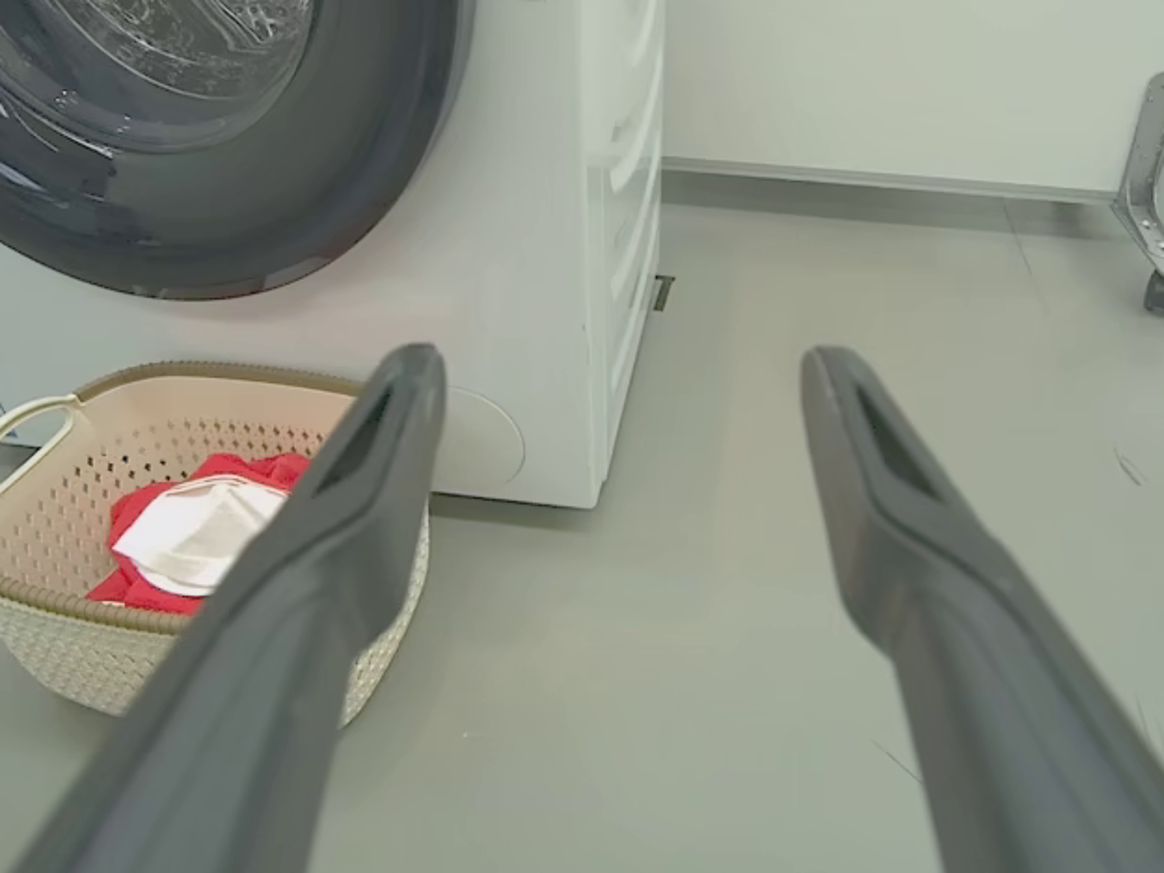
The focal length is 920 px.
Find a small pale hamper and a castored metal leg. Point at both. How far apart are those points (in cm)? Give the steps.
Small pale hamper: pixel (86, 650), depth ~ 52.5 cm
Castored metal leg: pixel (1161, 101), depth ~ 101.3 cm
Offset across the image ~ 102.7 cm
Depth offset = 101.3 - 52.5 = 48.8 cm
Total distance = sqrt(offset across the image**2 + depth offset**2) = sqrt(102.7**2 + 48.8**2) = 113.7 cm
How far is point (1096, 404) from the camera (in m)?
0.882
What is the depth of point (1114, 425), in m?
0.857
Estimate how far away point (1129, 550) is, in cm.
72.7
